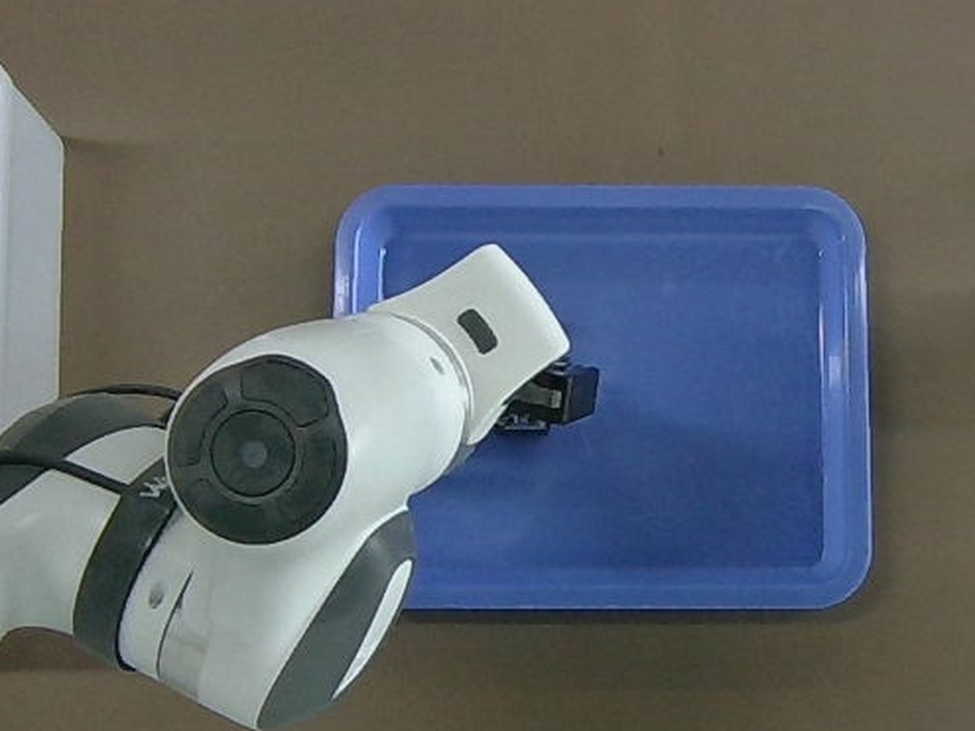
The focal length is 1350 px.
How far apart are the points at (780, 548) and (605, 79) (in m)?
0.335
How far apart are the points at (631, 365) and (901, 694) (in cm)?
27.3
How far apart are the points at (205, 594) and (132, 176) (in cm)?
45.0
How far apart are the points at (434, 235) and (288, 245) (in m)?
0.097
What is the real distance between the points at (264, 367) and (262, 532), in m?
0.063
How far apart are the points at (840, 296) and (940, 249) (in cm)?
8.0
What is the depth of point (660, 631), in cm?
85.9
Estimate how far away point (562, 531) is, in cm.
86.5
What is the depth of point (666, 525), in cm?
86.8
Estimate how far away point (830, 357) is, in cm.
87.3
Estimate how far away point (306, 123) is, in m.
0.900
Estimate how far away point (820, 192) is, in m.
0.885
